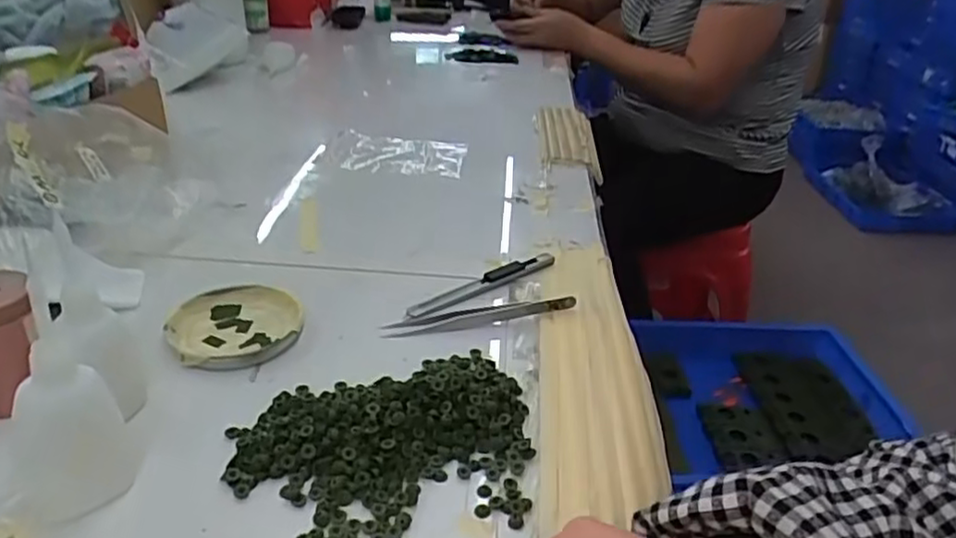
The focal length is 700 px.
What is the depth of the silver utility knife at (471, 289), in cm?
49.5
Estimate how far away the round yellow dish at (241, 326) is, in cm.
43.9
